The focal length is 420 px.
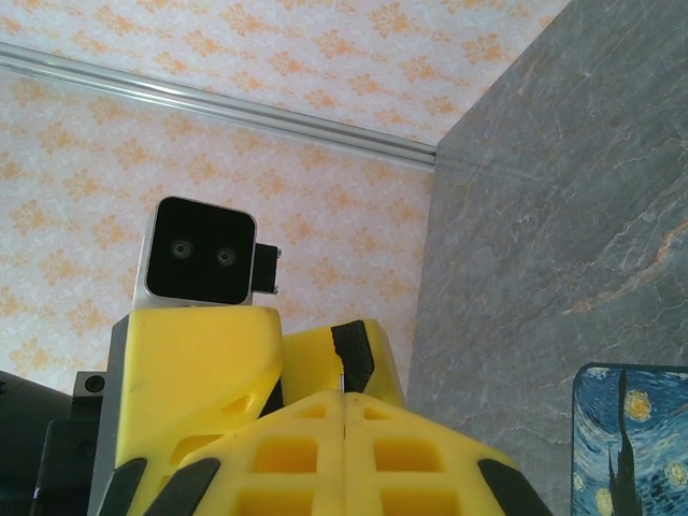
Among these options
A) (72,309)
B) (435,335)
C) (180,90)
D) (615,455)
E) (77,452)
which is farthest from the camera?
(180,90)

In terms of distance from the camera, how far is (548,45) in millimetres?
443

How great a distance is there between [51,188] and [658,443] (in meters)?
0.835

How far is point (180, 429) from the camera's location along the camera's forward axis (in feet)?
0.264

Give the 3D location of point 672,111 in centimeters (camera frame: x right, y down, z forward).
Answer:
(21.5, -9.5, 27.7)

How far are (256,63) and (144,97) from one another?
234mm

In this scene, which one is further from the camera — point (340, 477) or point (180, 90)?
point (180, 90)

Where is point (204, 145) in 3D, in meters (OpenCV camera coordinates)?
(-0.258, -0.195, 0.752)

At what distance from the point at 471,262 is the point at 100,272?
1.918ft

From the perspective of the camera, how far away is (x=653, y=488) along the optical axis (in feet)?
0.539

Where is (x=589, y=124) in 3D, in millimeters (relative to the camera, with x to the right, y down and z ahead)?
(206, -111, 356)

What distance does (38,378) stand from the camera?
2.120ft

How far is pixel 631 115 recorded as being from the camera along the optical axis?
0.311 metres

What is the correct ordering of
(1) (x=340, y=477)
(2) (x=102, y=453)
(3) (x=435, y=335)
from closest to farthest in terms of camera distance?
(1) (x=340, y=477), (2) (x=102, y=453), (3) (x=435, y=335)

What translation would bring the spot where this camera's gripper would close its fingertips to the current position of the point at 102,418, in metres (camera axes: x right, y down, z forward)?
(-0.061, 0.005, 0.009)

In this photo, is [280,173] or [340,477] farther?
[280,173]

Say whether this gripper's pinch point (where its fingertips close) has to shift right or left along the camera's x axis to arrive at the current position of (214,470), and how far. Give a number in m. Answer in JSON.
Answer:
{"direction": "left", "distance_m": 0.020}

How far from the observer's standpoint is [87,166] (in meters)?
0.710

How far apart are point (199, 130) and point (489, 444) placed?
2.205 ft

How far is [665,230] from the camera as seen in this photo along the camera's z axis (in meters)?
0.265

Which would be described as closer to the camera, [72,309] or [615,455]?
[615,455]

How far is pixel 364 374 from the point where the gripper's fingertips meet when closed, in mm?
16

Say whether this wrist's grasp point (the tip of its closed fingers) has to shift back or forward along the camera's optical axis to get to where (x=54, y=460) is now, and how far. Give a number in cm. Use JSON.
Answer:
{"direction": "forward", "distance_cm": 3.0}

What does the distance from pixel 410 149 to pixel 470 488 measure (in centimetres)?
77.7

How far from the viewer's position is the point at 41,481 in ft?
0.395

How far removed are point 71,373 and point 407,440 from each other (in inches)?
29.57

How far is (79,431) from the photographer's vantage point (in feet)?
0.422
